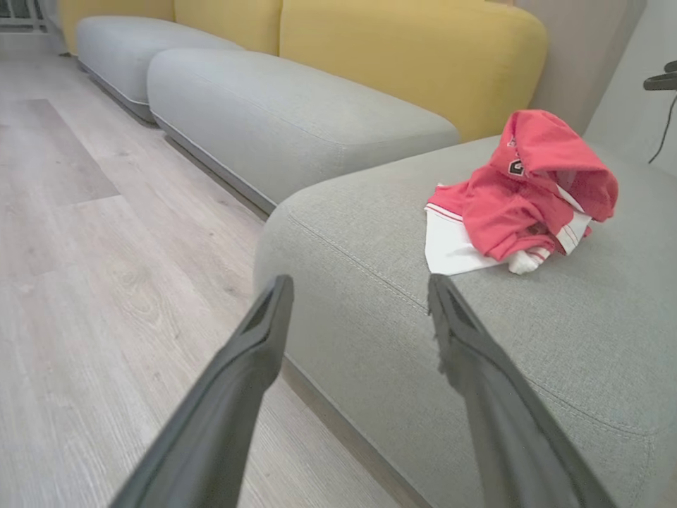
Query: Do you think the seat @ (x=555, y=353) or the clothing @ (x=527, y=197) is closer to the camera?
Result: The seat.
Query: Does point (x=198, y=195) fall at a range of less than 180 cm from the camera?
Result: Yes.
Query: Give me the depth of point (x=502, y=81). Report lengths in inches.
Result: 38.2 in.
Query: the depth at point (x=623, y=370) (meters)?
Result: 0.302 m.
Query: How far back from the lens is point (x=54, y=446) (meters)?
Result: 0.525 m.
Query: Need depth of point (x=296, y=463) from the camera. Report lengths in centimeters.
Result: 53.9 cm.
